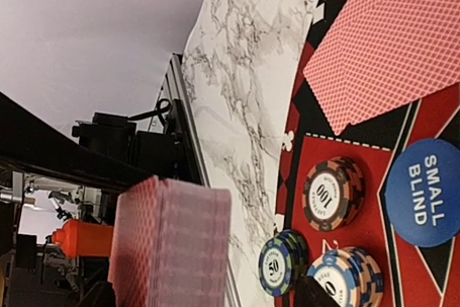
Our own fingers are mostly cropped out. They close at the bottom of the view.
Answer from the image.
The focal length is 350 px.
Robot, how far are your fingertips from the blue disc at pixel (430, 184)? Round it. Roughly 0.11m.
